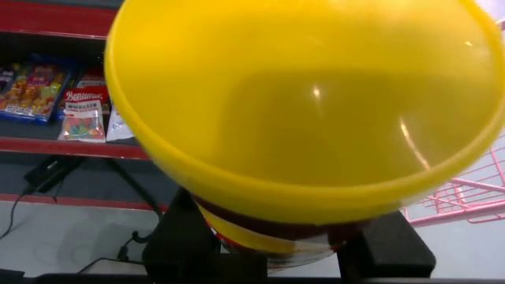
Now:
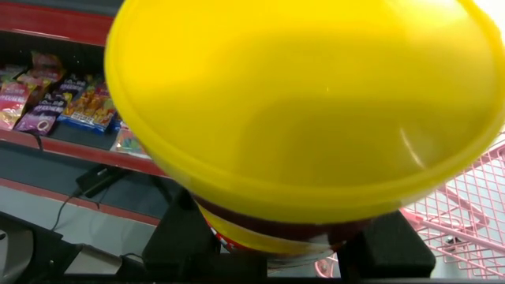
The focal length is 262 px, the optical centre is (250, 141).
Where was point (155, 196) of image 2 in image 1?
[115, 180]
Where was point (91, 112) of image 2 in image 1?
[27, 103]
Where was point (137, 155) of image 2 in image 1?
[89, 140]
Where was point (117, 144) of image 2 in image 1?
[65, 132]
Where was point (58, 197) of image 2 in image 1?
[7, 198]
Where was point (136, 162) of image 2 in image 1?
[89, 147]
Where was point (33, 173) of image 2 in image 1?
out of view
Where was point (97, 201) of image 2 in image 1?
[53, 195]
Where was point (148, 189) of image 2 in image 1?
[107, 175]
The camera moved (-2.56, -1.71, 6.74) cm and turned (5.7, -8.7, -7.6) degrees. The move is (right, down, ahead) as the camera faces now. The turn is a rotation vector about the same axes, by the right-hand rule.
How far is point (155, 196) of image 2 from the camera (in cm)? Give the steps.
Match in image 1: (115, 180)
Lens distortion: small
With the camera's turn undone = (115, 180) rotated by (-5.7, 8.7, 7.6) degrees = (155, 189)
Disparity in y = 189 - 196 = -7 px, too small to triangulate
Depth ~ 108.4 cm
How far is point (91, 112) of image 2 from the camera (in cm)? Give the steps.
Match in image 1: (27, 103)
Lens distortion: small
With the camera's turn undone = (27, 103) rotated by (-5.7, 8.7, 7.6) degrees = (95, 109)
Disparity in x = 95 - 91 = 4 px, too small to triangulate
Depth ~ 77.4 cm
